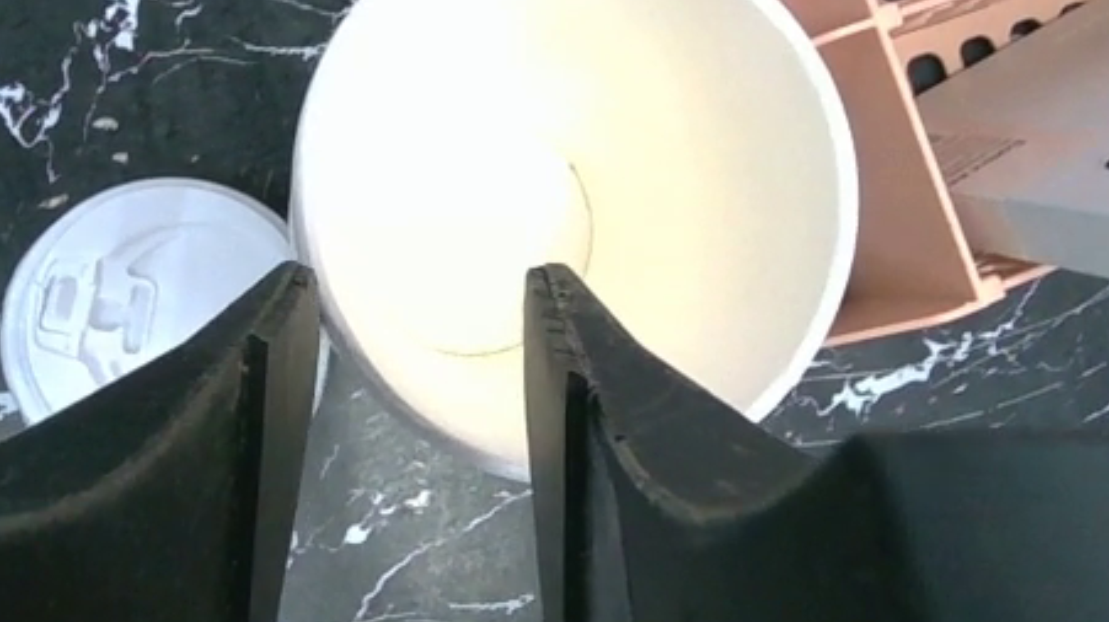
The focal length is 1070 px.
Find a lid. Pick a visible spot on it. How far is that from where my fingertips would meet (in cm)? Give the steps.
Where the fingertips would meet: at (412, 285), depth ≈ 14.9 cm
Lid: at (151, 256), depth ≈ 29.7 cm
Forward = object depth - fingertip depth = 29.7 - 14.9 = 14.8 cm
Right of the fingertips ≈ -8.1 cm
Down from the fingertips ≈ 1.0 cm
Total distance = √(forward² + right² + down²) = √(14.8² + (-8.1)² + 1.0²) = 16.9 cm
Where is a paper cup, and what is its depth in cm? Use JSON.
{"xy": [571, 111], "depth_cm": 19.5}
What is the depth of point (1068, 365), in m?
0.390
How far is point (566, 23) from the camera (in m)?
0.182
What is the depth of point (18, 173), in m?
0.329
